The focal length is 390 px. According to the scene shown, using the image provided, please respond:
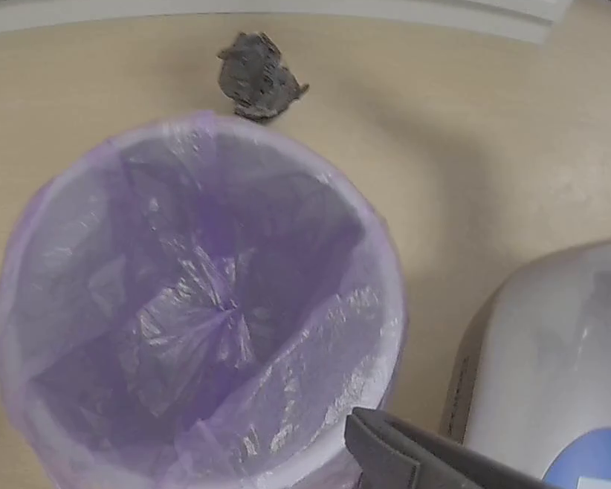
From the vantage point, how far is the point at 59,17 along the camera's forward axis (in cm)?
59.6

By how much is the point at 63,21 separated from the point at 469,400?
2.916 ft

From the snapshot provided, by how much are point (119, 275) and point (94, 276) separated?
0.026 metres

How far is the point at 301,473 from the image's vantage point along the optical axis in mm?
173

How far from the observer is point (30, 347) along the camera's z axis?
0.164 meters

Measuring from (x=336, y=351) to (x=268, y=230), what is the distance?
0.099 m

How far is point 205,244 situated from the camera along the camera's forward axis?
291 mm

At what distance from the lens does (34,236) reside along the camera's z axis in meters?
0.181

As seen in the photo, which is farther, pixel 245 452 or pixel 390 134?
pixel 390 134

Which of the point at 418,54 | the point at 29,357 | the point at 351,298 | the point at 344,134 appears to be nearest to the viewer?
the point at 29,357

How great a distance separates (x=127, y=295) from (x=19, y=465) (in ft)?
0.851

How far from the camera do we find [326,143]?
1.934 ft

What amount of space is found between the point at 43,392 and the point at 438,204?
557 mm

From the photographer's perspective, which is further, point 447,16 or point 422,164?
point 447,16

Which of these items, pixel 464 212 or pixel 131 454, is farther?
pixel 464 212

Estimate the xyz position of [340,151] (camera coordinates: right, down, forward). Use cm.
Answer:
(5.6, -13.8, 59.0)

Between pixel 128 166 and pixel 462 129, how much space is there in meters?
0.614

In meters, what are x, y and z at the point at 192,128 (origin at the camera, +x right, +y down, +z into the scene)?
(-0.071, -0.077, 0.238)

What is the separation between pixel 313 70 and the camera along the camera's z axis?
0.668 metres

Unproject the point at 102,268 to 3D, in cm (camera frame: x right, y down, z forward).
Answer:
(-13.1, 1.7, 22.8)

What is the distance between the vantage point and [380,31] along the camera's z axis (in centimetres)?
77.0

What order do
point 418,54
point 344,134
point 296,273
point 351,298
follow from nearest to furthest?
point 351,298, point 296,273, point 344,134, point 418,54

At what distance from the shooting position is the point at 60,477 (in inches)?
5.55
